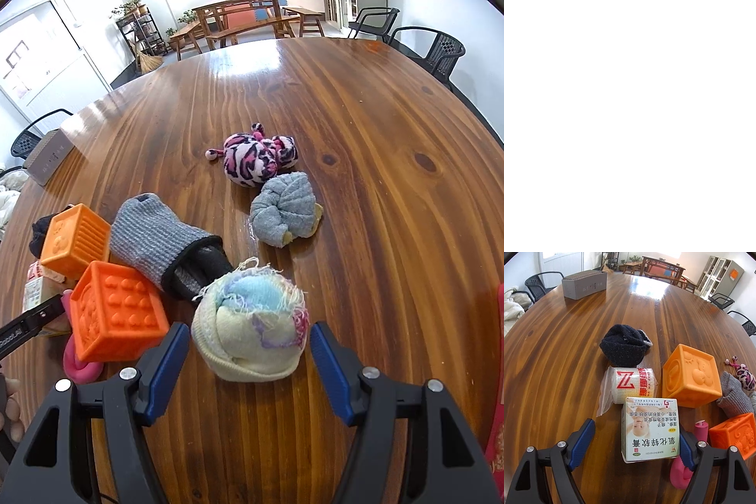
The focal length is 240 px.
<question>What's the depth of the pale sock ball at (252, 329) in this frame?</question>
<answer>Somewhere near 105 mm.</answer>
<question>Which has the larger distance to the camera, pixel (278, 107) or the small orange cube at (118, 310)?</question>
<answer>Pixel (278, 107), it's more distant.</answer>
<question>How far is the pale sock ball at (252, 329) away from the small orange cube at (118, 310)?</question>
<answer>82 mm</answer>
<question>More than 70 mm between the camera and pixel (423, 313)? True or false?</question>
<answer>true</answer>
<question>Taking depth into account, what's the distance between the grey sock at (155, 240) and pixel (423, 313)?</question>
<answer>Just about 194 mm.</answer>
